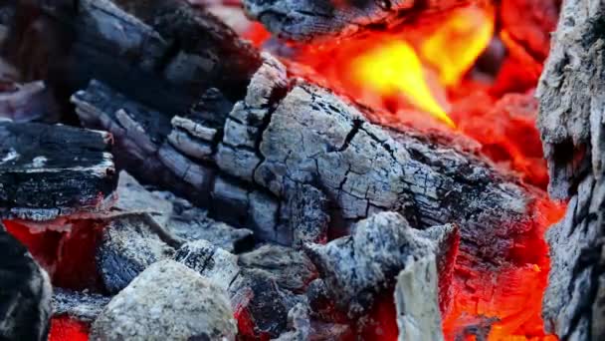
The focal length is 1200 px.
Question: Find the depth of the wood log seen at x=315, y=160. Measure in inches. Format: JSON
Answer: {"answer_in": 22.3}

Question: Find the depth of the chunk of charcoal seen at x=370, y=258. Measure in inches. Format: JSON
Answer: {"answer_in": 18.5}

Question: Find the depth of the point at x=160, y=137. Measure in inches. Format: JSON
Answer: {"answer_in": 23.7}

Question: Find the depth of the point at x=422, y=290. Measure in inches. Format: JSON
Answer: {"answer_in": 18.1}

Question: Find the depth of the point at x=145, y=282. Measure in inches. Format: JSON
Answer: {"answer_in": 18.8}

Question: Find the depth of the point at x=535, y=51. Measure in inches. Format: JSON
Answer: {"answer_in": 26.1}

